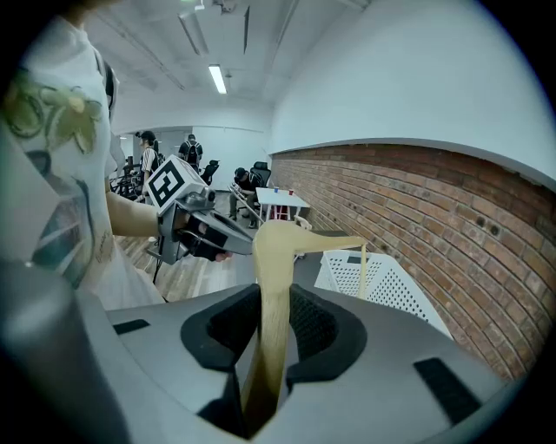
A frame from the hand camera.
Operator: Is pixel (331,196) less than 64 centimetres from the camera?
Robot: no
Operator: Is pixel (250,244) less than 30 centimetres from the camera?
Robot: yes
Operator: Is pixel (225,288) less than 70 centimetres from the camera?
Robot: no
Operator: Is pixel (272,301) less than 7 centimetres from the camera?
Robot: no
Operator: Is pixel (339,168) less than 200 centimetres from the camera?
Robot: yes
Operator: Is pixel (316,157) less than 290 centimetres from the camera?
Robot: yes
